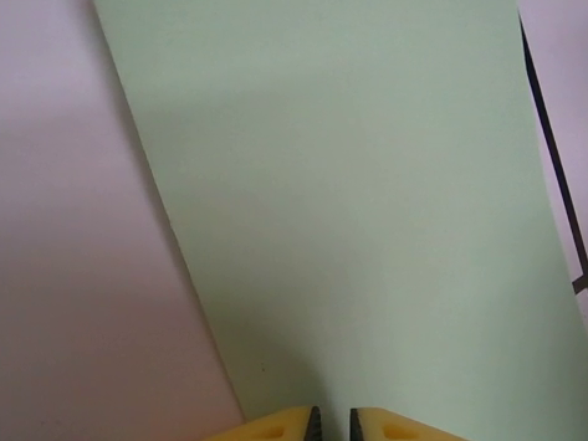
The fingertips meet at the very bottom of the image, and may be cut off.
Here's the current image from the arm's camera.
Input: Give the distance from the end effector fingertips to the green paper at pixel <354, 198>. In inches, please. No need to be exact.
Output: 2 inches
